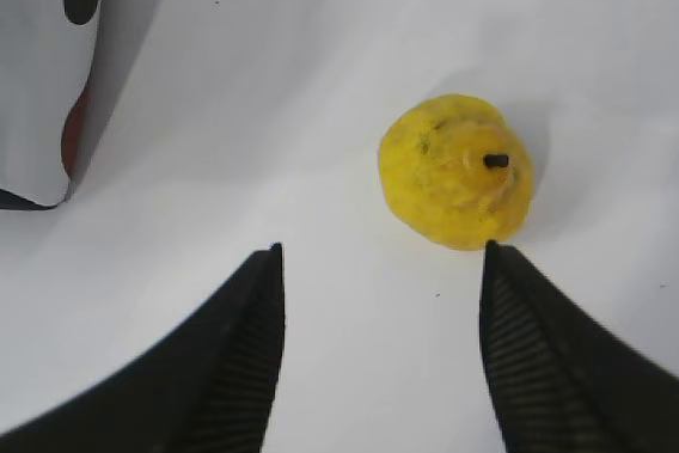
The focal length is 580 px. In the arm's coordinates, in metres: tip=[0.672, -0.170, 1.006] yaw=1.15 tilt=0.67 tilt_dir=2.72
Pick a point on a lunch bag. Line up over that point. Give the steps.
Lunch bag: pixel (42, 65)
Spot straight below the gripper: (373, 298)
Error right in the picture ~ -0.156 m
Error up in the picture ~ 0.109 m
Picture right, in the arm's axes = (cos(yaw), sin(yaw)) = (cos(1.15), sin(1.15)) = (0.408, 0.913)
Picture up, in the arm's axes = (-sin(yaw), cos(yaw)) = (-0.913, 0.408)
Move = error right * picture right + error up * picture up = -0.156 * (0.408, 0.913) + 0.109 * (-0.913, 0.408) = (-0.163, -0.098) m
New position = tip + move = (0.672, -0.170) + (-0.163, -0.098) = (0.509, -0.268) m
Length of the move = sqrt((-0.163)**2 + (-0.098)**2) = 0.190 m
Lined up to begin with (within 0.02 m)? 0.190 >= 0.02, so no
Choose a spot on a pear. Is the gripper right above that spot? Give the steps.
Pear: pixel (457, 172)
Spot straight below the gripper: (373, 298)
Error right in the picture ~ 0.037 m
Error up in the picture ~ 0.053 m
Picture right, in the arm's axes = (cos(yaw), sin(yaw)) = (cos(1.15), sin(1.15)) = (0.408, 0.913)
Picture up, in the arm's axes = (-sin(yaw), cos(yaw)) = (-0.913, 0.408)
Move = error right * picture right + error up * picture up = 0.037 * (0.408, 0.913) + 0.053 * (-0.913, 0.408) = (-0.033, 0.055) m
New position = tip + move = (0.672, -0.170) + (-0.033, 0.055) = (0.639, -0.115) m
Length of the move = sqrt((-0.033)**2 + 0.055**2) = 0.064 m
Lined up (within 0.02 m)? 0.064 >= 0.02, so no
